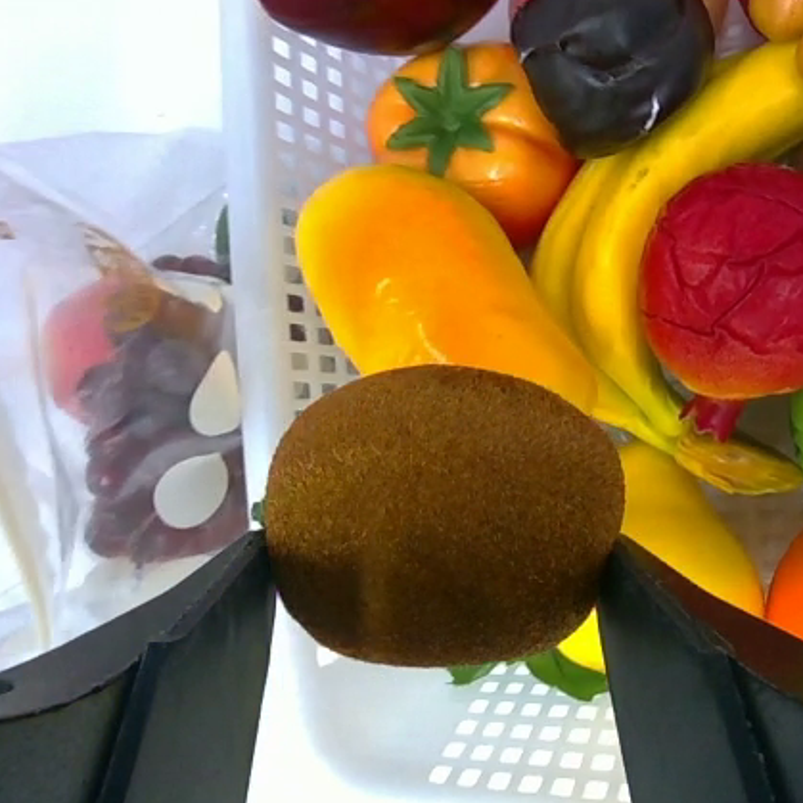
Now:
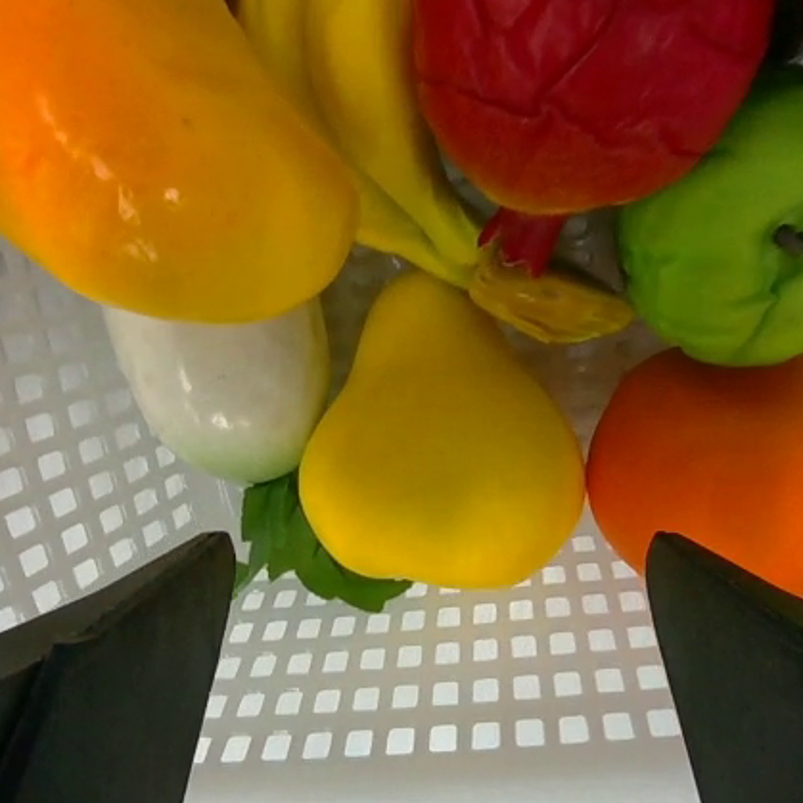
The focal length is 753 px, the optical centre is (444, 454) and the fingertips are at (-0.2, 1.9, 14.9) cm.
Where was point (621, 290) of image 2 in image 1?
[794, 459]
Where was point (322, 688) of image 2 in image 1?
[538, 749]
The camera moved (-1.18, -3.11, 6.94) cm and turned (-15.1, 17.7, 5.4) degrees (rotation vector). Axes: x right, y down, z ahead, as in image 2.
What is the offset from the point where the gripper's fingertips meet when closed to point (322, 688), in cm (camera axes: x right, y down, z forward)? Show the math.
Same point in image 1: (538, 749)
Lens distortion: small
With the camera's turn undone = (538, 749) rotated by (15.1, -17.7, -5.4) degrees = (321, 538)
Shift in y = 538 - 688 = -150 px
Pixels from centre = 538 - 454 = 84 px
Depth = (focal length · move down - pixels from centre · move ahead) / shift = (753 · (-3.11) - 84 · 6.94) / (-150) = (-2341.83 - 582.96) / (-150) = -2924.79 / (-150) = 19.5 cm
Right of the camera = (x - centre x) · depth / focal length = (322 - 444) · 19.5 / 753 = -3.2 cm
Down from the camera = (y - centre y) · depth / focal length = (688 - 454) · 19.5 / 753 = 6.1 cm
From the fingertips = (right, down, depth) - fingertips = (-3.2, 6.1, 19.5) - (-0.2, 1.9, 14.9) = (-3.0, 4.2, 4.6) cm
If I closed now, would that point be between the fingertips? no
